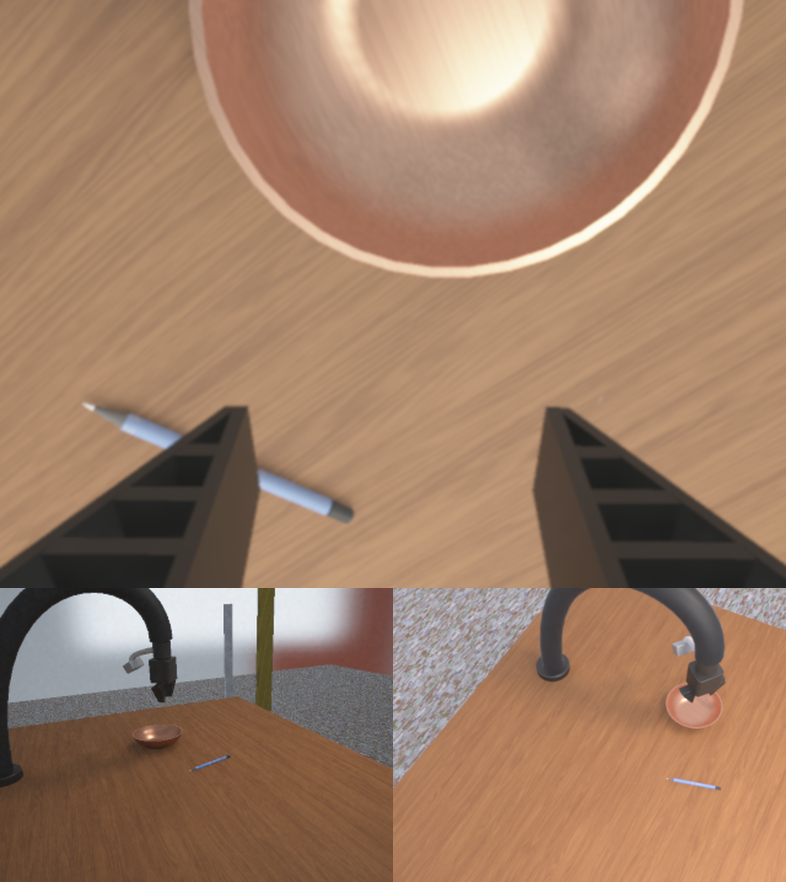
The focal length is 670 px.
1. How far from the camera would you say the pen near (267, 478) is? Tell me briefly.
It's about 28.4 centimeters away.
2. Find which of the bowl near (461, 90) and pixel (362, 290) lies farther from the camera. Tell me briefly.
Pixel (362, 290).
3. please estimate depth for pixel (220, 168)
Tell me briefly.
Close to 21.9 centimeters.
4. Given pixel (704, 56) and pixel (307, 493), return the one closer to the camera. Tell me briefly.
Pixel (704, 56) is closer.
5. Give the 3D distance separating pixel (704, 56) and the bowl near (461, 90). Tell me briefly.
roughly 6.8 centimeters
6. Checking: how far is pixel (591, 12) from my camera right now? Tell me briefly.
19.4 centimeters from the camera.
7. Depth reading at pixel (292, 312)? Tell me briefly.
Looks like 24.9 centimeters.
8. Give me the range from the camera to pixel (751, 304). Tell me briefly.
The depth is 25.7 centimeters.
